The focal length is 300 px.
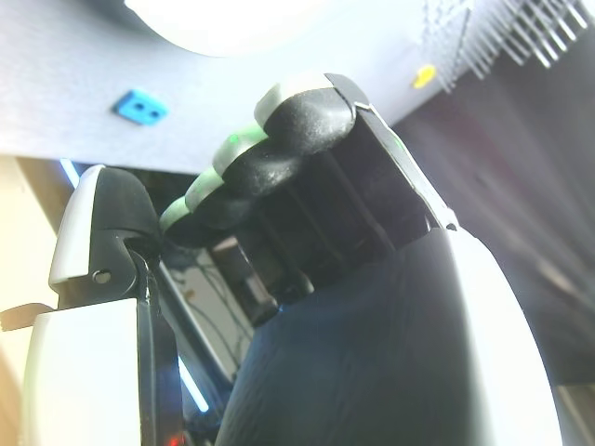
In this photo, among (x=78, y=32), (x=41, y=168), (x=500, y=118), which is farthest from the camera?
(x=500, y=118)

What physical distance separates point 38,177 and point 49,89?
0.35 meters

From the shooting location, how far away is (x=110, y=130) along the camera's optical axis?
0.29 meters

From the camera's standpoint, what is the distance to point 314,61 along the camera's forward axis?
38.2 cm

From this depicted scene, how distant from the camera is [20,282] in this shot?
406mm

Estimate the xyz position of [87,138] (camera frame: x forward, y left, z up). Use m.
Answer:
(0.282, 0.215, 0.092)

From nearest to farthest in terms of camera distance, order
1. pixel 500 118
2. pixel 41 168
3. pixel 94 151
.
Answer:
pixel 94 151
pixel 41 168
pixel 500 118

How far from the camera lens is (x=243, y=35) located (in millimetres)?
277

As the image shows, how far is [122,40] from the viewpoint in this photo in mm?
220

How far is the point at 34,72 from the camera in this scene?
0.665 feet

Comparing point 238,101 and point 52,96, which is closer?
point 52,96

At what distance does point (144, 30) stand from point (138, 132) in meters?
0.12

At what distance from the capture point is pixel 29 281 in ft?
1.34

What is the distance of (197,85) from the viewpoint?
305 millimetres

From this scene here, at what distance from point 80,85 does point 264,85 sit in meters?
0.19

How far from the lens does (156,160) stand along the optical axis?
1.220 ft

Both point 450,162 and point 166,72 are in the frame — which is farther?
point 450,162

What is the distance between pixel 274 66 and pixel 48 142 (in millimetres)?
231

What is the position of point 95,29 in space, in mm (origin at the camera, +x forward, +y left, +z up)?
(202, 151, 141)

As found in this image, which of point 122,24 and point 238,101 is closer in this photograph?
point 122,24

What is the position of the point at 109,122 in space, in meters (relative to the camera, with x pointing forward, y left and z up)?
(0.281, 0.194, 0.107)

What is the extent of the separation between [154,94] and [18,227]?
33.5cm

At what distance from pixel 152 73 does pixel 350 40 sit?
0.24 metres
